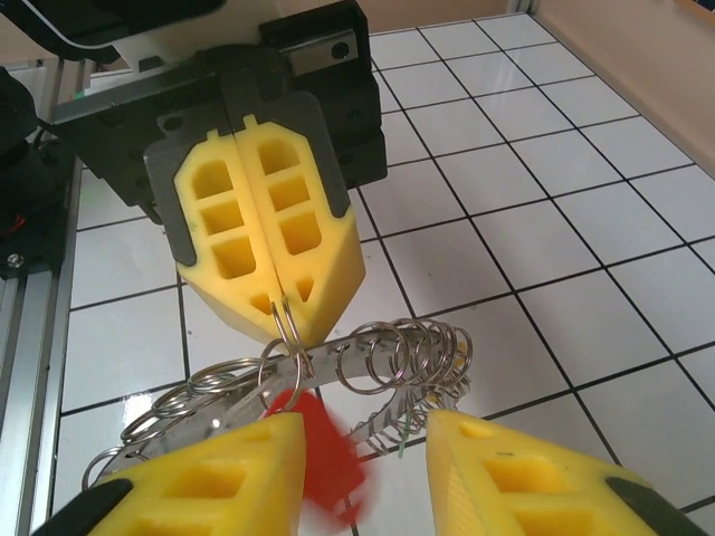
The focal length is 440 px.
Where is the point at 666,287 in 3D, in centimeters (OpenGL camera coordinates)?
(29.5, -1.4, -41.7)

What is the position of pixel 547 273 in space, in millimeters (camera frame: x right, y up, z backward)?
(185, 0, -426)

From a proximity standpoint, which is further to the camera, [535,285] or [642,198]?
[642,198]

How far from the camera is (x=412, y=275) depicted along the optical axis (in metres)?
0.425

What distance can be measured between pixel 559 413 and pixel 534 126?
1.221ft

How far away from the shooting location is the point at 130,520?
0.183 ft

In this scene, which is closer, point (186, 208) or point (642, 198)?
point (186, 208)

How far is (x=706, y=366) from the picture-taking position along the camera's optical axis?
370 mm

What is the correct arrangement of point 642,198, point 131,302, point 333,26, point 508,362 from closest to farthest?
point 333,26 < point 508,362 < point 131,302 < point 642,198

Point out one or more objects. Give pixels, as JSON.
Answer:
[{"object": "flat grey metallic keyring", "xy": [325, 357]}, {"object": "red plastic key tag", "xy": [333, 462]}]

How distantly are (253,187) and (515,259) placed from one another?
1.203 feet

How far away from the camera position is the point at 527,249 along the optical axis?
44.3 cm

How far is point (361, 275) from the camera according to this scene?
13.6 centimetres

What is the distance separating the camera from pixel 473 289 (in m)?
0.414

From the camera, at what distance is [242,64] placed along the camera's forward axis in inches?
5.18

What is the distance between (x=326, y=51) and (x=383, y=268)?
29.7cm

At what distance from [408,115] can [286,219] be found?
0.500m

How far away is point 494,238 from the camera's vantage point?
17.77 inches
